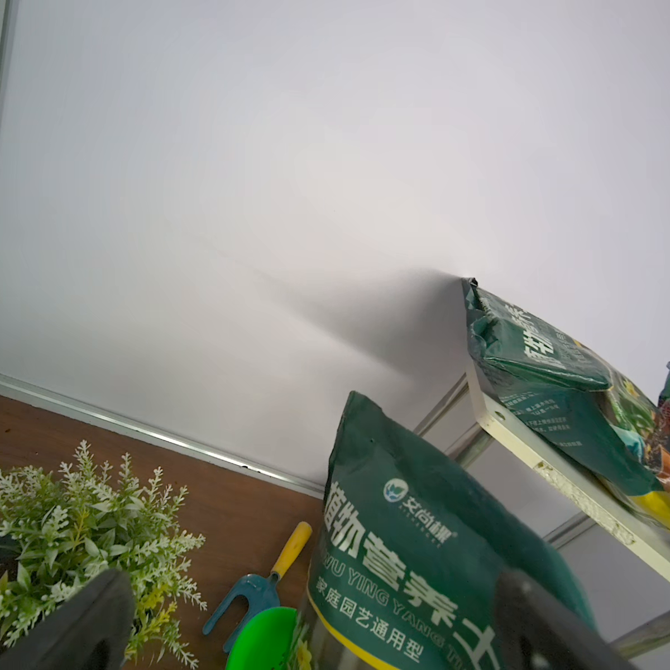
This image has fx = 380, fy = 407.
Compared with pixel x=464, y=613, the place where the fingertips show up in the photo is higher.
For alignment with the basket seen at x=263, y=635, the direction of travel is left.
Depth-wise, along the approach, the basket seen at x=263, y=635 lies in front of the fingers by 15cm.
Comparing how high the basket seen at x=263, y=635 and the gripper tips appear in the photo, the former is lower.
